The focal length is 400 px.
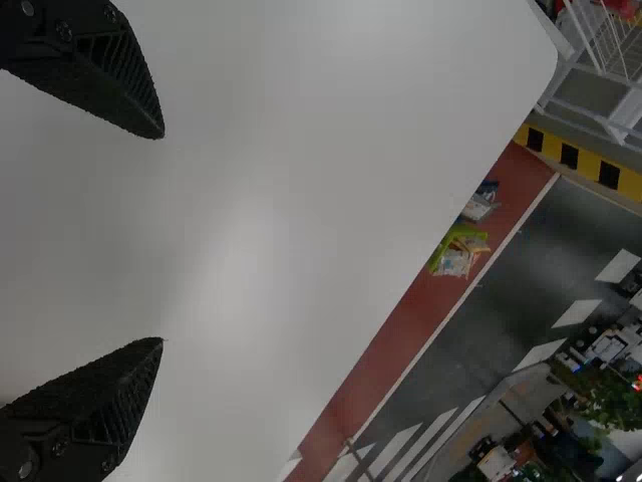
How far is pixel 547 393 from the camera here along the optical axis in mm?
8169

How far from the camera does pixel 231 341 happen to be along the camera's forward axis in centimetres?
43.1

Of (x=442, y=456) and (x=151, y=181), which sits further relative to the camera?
(x=442, y=456)

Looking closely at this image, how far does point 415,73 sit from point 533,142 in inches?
76.57

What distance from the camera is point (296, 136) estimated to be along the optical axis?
0.318 meters

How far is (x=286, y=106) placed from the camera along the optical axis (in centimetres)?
29.7

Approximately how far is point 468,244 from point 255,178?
1.835 metres

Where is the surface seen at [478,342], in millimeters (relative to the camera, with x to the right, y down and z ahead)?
(1661, 1108, 4107)

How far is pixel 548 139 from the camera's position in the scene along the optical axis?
1.915 metres

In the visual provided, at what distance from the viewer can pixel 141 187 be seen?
0.894 ft

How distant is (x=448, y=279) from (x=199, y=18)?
2705 millimetres

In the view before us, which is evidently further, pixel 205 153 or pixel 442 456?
pixel 442 456

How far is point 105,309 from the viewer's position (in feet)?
1.039

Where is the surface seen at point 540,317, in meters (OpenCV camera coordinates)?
(2.834, 1.041, 5.044)

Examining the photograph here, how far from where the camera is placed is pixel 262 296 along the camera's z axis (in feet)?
1.360

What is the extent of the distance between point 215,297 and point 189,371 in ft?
0.343

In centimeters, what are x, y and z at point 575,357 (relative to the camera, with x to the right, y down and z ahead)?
(516.5, 244.9, 790.3)

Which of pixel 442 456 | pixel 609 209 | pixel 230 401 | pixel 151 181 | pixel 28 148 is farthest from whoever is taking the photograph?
pixel 442 456

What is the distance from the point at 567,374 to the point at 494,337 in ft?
14.617

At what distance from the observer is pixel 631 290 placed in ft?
25.786

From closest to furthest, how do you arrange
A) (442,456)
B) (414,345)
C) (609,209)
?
(414,345) < (609,209) < (442,456)

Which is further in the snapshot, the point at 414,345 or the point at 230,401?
the point at 414,345

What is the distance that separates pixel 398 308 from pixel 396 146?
2.281 m
